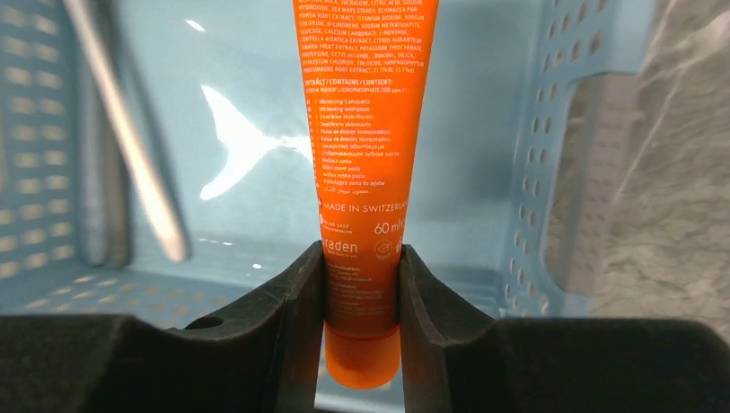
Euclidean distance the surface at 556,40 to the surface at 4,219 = 0.295 meters
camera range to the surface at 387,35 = 0.095 meters
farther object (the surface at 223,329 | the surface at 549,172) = The surface at 549,172
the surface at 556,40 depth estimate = 0.176 meters
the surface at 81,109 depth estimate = 0.240 meters
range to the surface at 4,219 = 0.212 meters
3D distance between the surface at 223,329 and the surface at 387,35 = 0.075 meters
